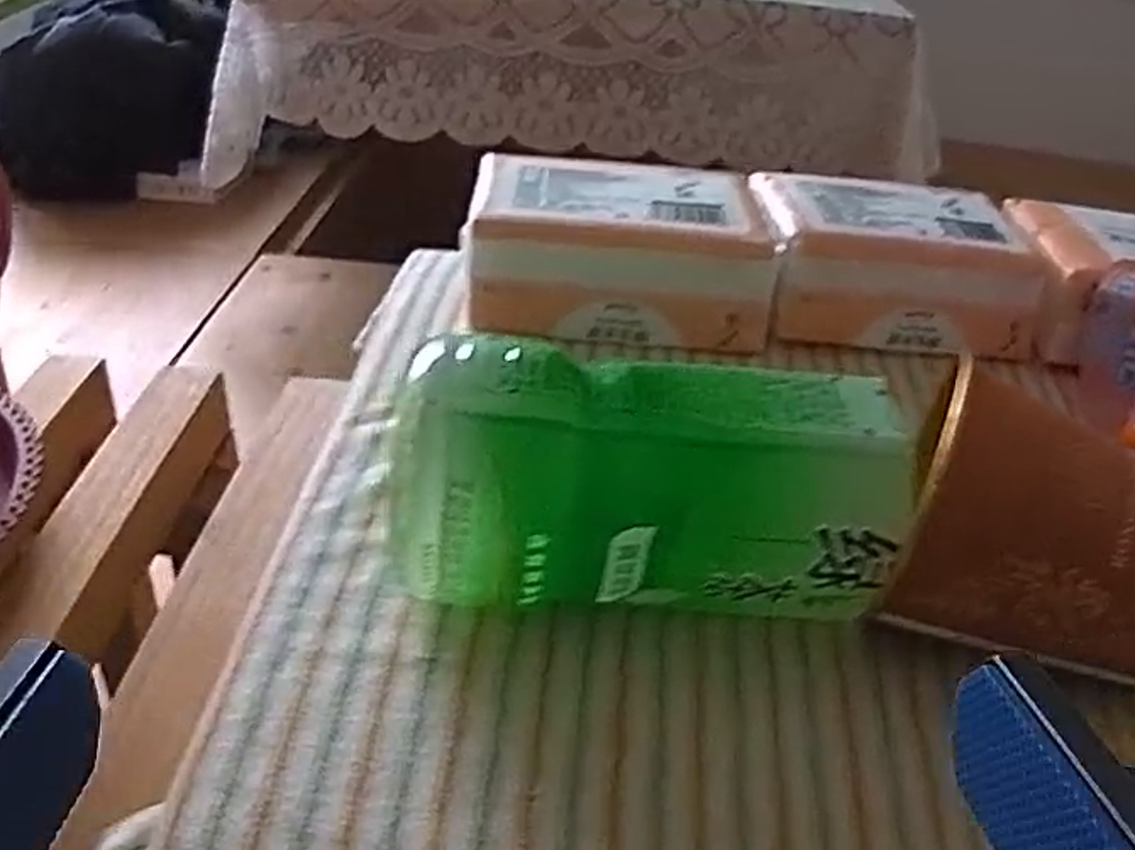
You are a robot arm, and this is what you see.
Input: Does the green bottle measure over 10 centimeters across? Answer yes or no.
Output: No
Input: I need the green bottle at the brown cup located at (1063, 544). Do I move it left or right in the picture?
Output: Right
